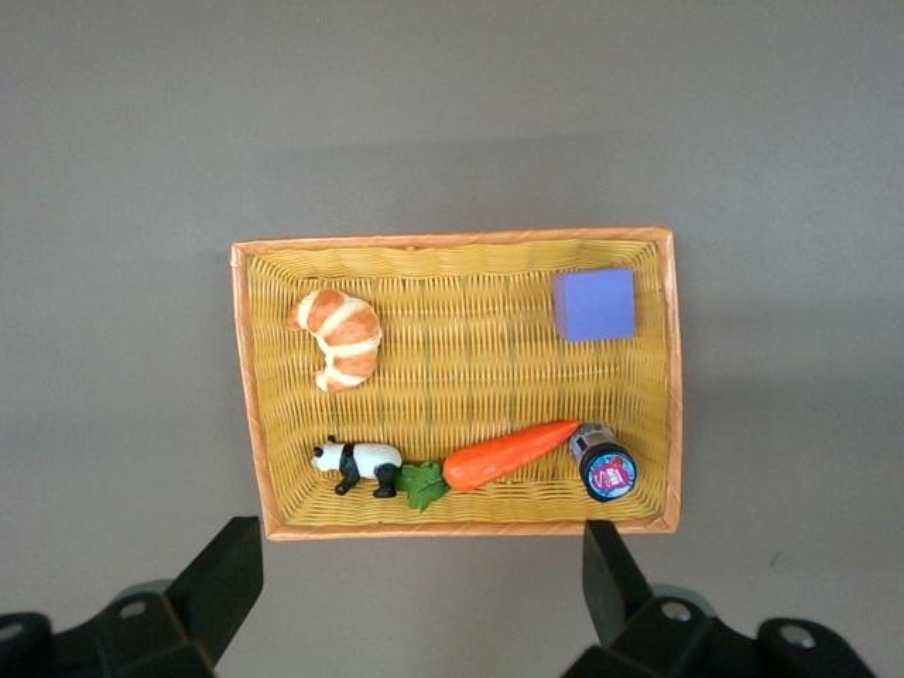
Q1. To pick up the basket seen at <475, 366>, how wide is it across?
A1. 11.0 in.

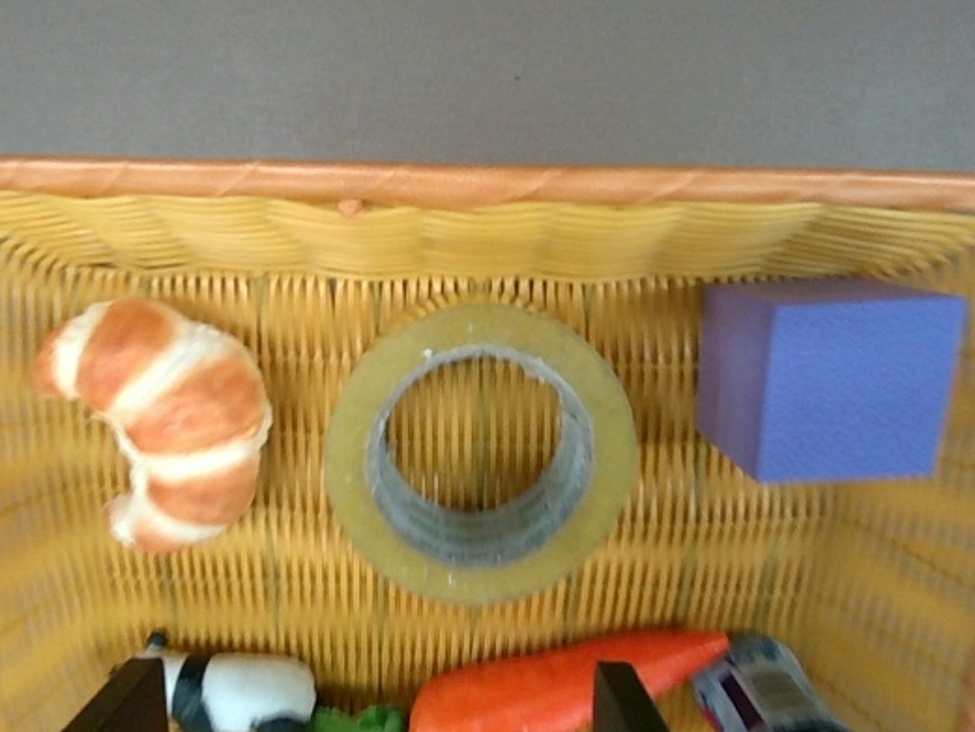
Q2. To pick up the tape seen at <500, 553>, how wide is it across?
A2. 4.3 in.

